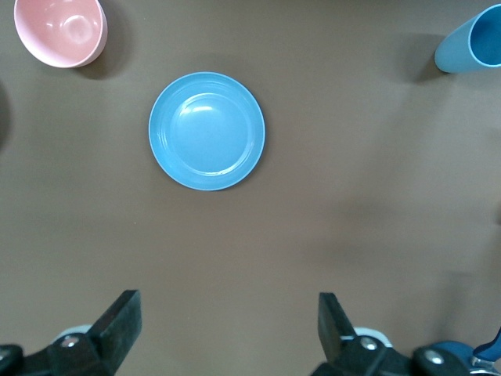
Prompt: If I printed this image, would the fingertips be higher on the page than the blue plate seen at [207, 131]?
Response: no

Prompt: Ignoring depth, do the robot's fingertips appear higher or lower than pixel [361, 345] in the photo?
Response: higher

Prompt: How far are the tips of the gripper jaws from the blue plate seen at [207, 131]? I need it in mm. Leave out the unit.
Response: 410

